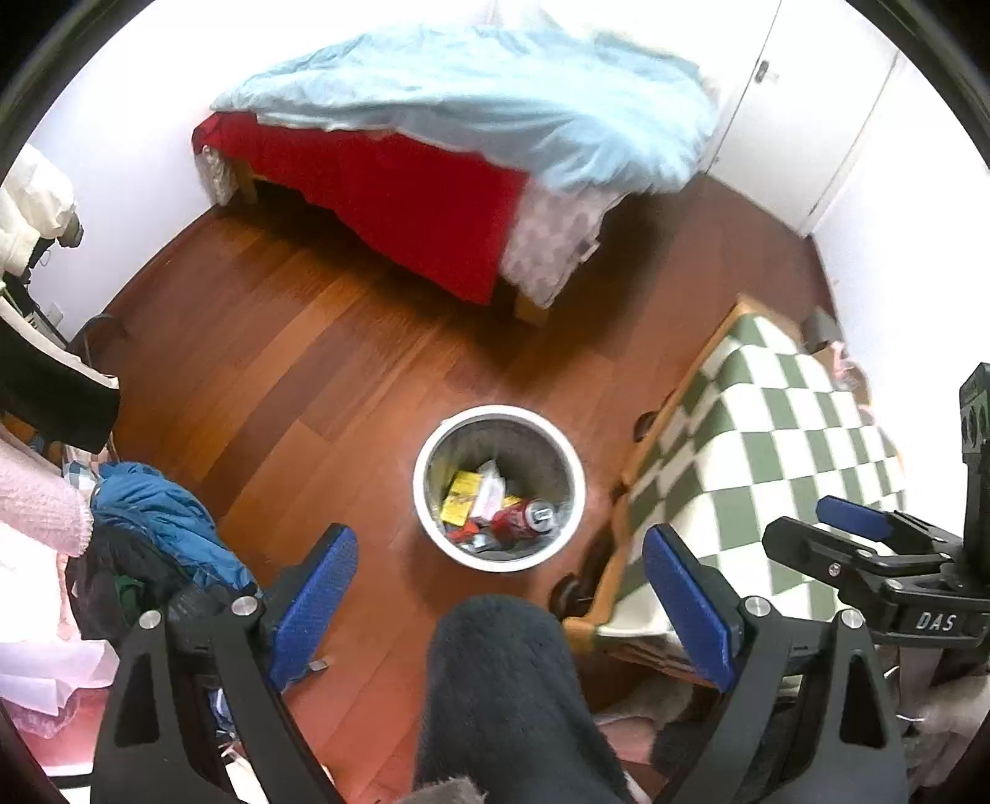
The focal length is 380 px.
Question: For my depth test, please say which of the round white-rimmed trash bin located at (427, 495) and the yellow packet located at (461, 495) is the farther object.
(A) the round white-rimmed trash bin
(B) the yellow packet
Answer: B

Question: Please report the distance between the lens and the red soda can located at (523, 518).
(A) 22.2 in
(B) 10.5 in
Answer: A

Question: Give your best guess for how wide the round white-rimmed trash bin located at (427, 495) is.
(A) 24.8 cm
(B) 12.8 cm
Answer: A

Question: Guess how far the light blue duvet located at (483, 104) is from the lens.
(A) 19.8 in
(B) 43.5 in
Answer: A

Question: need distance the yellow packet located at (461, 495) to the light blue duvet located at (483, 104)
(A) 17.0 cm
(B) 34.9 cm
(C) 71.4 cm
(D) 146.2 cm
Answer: C

